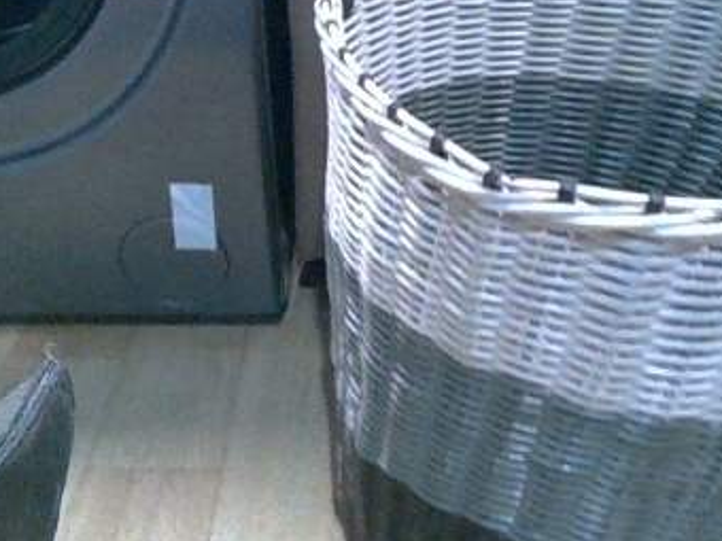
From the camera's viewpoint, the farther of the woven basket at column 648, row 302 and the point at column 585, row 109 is the point at column 585, row 109.
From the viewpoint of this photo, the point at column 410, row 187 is 36.1 centimeters away.
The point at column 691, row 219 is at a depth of 32.2 centimeters.
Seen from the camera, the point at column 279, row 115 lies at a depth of 70.9 centimeters.
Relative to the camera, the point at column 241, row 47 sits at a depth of 64.3 centimeters.
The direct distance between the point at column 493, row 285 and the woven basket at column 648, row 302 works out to 6.3 centimeters.
